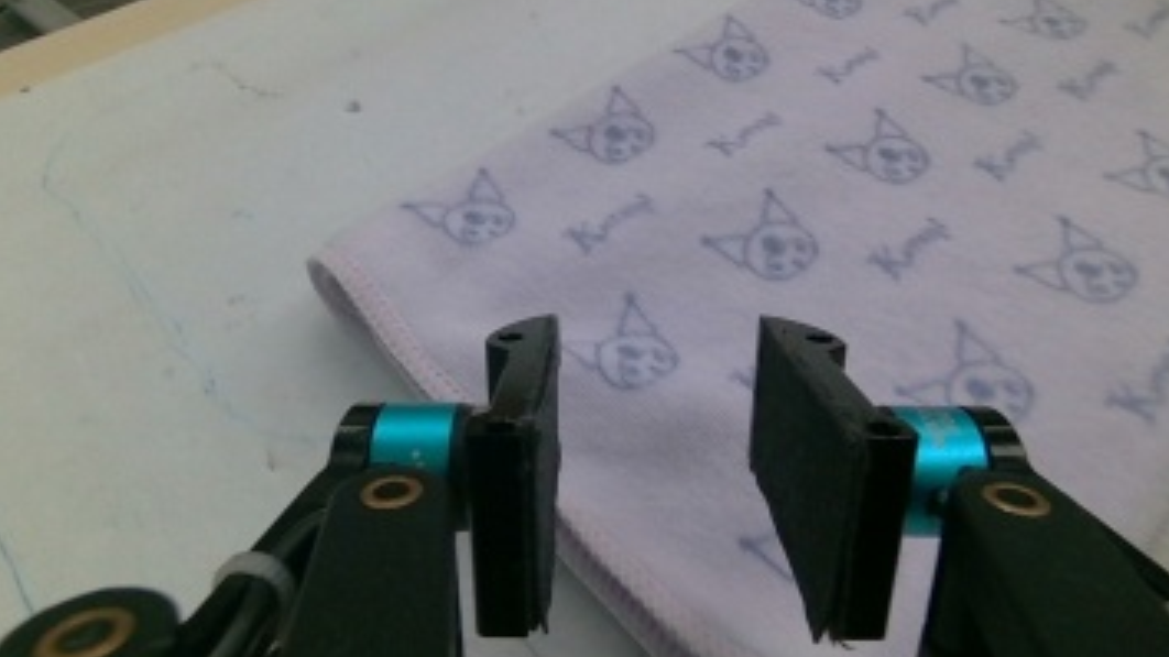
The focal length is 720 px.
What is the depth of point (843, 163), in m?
0.21
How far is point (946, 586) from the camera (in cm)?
7.1
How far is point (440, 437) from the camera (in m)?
0.08
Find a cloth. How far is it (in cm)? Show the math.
Pixel: (946, 160)
Opposite edges: (711, 22), (1155, 529)
Apparent size = √((1155 - 711)² + (529 - 22)²) = 674 px
Real size ≈ 19.6 cm
Distance from the camera = focal length · real size / apparent size = 720 · 19.6 / 674 = 20.9 cm
